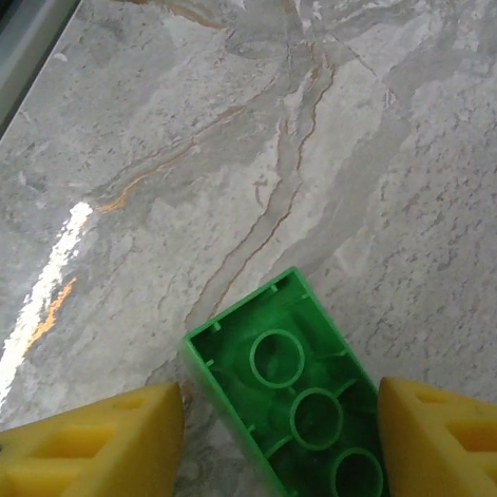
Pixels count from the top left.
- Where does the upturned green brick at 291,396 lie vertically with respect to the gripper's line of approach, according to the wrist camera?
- up: 0.2 cm
